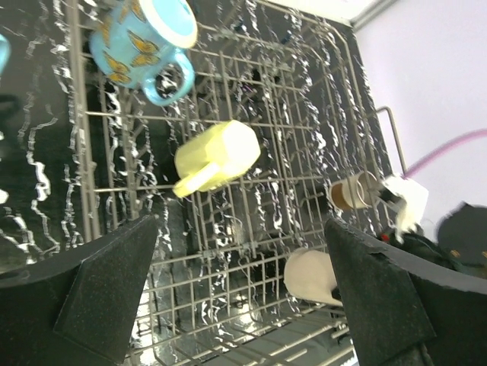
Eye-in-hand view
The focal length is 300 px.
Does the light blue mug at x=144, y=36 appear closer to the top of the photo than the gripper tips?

Yes

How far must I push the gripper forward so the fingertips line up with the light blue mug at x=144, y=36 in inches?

10.1 inches

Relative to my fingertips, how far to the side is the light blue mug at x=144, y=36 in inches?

Left: 4.4 inches

